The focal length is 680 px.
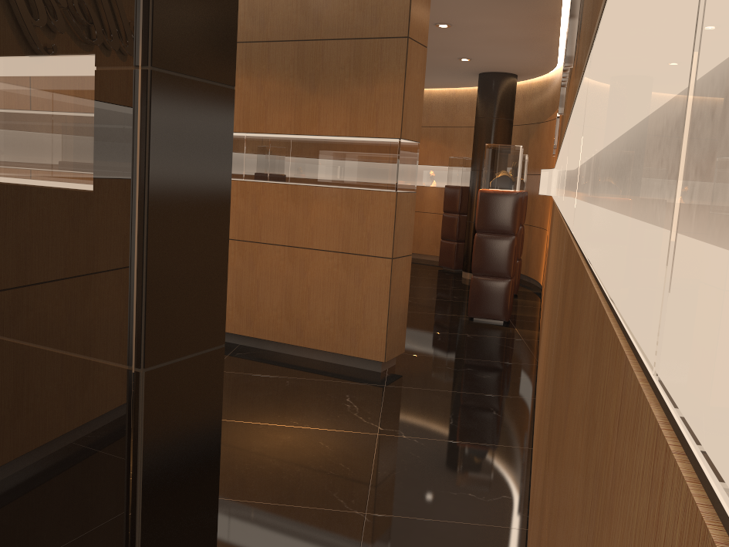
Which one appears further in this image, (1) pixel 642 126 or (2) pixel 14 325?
(2) pixel 14 325

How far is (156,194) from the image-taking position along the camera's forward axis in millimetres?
1992

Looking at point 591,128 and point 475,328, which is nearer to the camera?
point 591,128

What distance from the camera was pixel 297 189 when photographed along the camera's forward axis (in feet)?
18.4

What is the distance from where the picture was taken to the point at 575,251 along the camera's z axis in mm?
1197

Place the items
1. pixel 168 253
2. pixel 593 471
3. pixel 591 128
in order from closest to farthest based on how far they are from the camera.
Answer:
pixel 593 471 → pixel 591 128 → pixel 168 253

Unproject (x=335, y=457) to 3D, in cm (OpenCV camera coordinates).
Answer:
(-16, 102, 379)

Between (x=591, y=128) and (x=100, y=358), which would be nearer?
(x=591, y=128)

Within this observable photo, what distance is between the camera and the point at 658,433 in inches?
11.9

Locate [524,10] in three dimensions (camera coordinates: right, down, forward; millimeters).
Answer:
(1607, -2648, 6869)

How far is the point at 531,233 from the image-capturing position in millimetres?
11183

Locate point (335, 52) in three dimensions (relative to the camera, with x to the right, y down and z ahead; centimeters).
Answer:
(-22, -173, 534)

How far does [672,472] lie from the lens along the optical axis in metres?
0.27

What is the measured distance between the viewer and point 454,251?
12007mm

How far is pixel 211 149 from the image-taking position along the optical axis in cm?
220

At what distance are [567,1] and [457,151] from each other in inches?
250

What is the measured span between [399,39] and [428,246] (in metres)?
8.56

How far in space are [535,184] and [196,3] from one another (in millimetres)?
9664

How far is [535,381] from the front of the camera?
18.2 ft

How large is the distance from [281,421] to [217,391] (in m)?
1.96

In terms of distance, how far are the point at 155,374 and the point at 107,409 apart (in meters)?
0.19

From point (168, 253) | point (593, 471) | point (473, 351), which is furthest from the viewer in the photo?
point (473, 351)

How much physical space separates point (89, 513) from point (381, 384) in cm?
341
